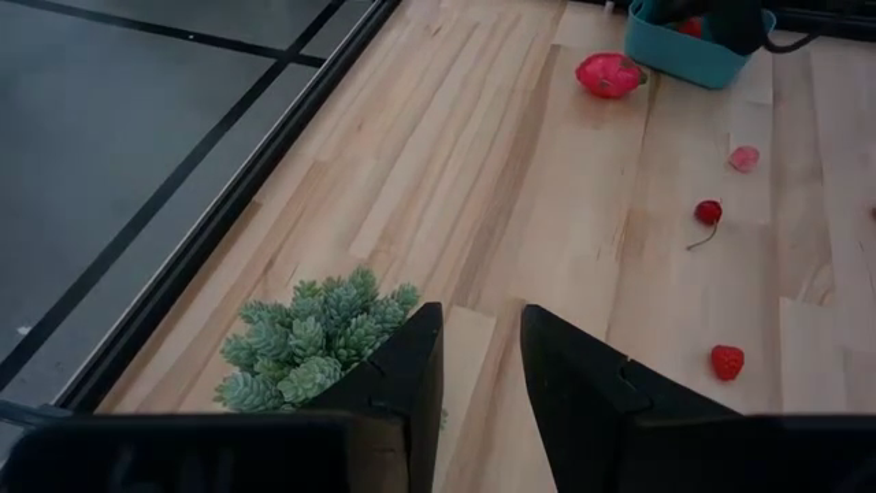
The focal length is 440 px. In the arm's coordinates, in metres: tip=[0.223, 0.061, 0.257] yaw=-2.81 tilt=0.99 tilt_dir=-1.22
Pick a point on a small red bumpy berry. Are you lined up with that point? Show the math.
Small red bumpy berry: pixel (728, 356)
Where the gripper would land, going straight down: below the image
Error right in the image ≈ 0.212 m
Error up in the image ≈ 0.092 m
Image right, in the arm's axes = (cos(yaw), sin(yaw)) = (cos(-2.81), sin(-2.81)) = (-0.946, -0.326)
Image up, in the arm's axes = (-sin(yaw), cos(yaw)) = (0.326, -0.946)
Move = error right · image right + error up · image up = 0.212 · (-0.946, -0.326) + 0.092 · (0.326, -0.946) = (-0.171, -0.156) m
Target = tip + move = (0.223, 0.061) + (-0.171, -0.156) = (0.052, -0.095) m
Distance to move = √((-0.171)² + (-0.156)²) = 0.231 m
Lined up (within 0.02 m)? 0.231 ≥ 0.02, so no
